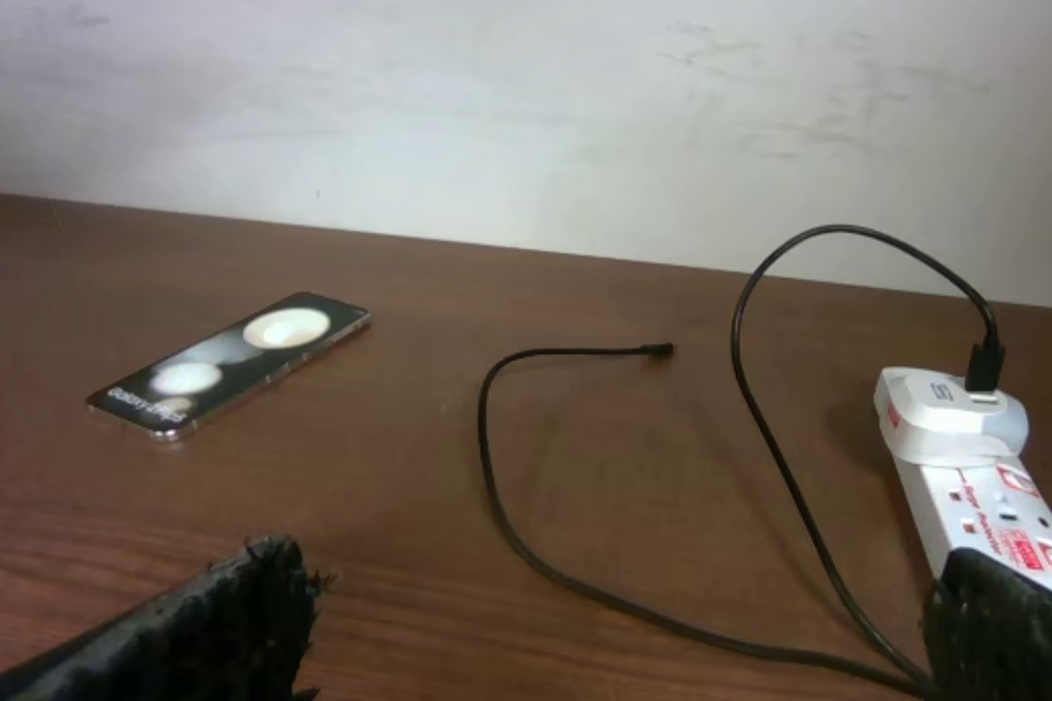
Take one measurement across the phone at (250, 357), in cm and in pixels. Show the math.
Actual size ≈ 16.4 cm
Edges: (125, 420), (354, 306)
Apparent size = √((354 - 125)² + (420 - 306)²) = 256 px
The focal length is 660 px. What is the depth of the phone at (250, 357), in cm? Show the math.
Distance = focal length · actual size / apparent size = 660 · 16.4 / 256 = 42.3 cm
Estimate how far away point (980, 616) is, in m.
0.083
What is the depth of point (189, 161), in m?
0.630
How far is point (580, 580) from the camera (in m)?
0.303
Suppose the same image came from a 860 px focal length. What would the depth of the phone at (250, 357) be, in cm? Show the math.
Distance = focal length · actual size / apparent size = 860 · 16.4 / 256 = 55.1 cm
